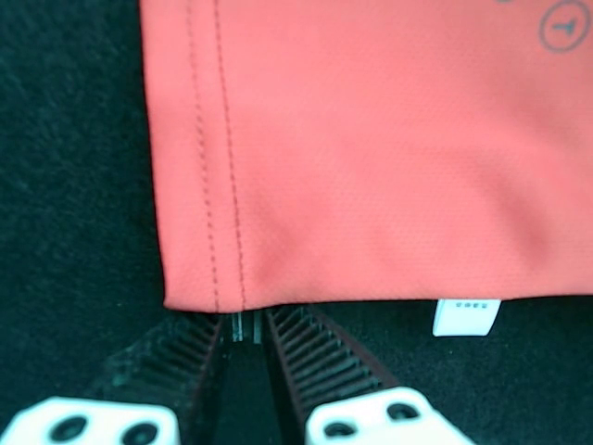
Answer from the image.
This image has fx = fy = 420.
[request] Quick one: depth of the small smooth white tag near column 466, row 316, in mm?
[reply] about 116 mm
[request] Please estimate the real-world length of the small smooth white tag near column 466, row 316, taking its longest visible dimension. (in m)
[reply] about 0.017 m
